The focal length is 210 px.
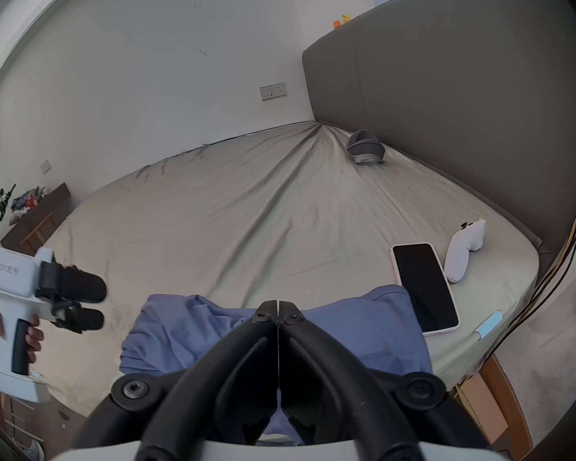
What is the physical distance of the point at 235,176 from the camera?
691mm

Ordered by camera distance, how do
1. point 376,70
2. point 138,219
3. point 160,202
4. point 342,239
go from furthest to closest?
1. point 160,202
2. point 138,219
3. point 376,70
4. point 342,239

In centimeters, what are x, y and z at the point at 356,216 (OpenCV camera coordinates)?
(13.5, -2.7, 39.4)

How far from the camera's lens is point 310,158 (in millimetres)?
684

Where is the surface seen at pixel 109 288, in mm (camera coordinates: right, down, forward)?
(-407, 143, 347)

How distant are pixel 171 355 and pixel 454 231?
0.459 metres

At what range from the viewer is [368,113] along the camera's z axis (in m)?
0.664

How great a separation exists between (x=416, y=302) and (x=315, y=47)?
1218mm

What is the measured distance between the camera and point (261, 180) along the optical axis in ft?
1.997

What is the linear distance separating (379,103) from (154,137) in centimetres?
144.0

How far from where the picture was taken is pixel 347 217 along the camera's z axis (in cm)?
39.5

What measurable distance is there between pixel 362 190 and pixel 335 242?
7.29 inches

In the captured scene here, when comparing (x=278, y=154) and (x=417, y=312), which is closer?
(x=417, y=312)

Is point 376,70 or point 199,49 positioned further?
point 199,49

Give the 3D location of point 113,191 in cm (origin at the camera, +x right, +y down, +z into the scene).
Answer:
(-115.1, -23.8, 102.1)

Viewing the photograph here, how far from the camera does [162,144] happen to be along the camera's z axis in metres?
1.229

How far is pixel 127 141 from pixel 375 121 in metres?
1.616

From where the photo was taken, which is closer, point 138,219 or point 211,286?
point 211,286

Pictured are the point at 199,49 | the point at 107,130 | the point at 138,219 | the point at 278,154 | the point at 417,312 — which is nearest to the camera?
the point at 417,312

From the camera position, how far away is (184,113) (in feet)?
3.771

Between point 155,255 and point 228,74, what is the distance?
50.05 inches

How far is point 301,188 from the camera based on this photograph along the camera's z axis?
20.60 inches

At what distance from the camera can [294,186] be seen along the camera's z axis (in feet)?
1.763
